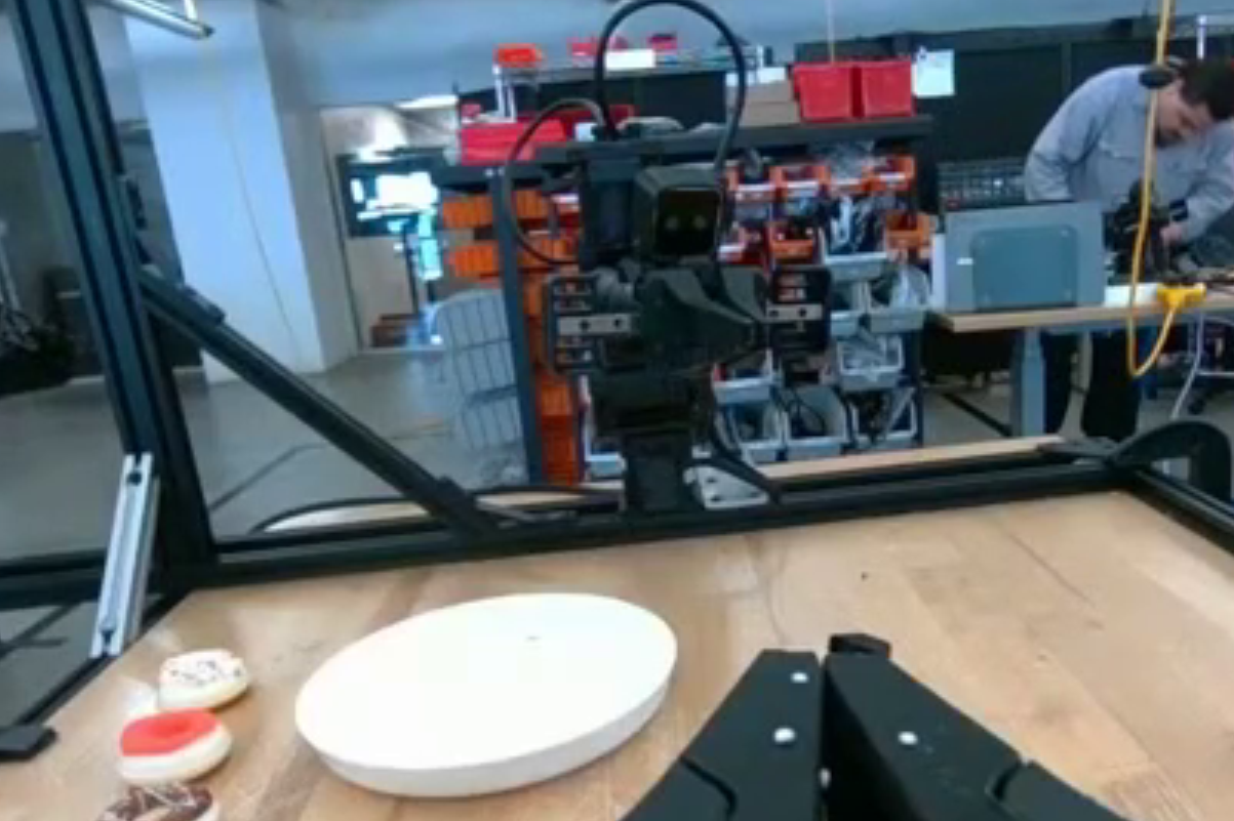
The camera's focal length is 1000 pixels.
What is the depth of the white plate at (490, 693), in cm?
48.2
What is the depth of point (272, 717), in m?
0.534
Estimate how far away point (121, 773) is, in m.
0.473
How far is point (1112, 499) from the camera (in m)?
0.749
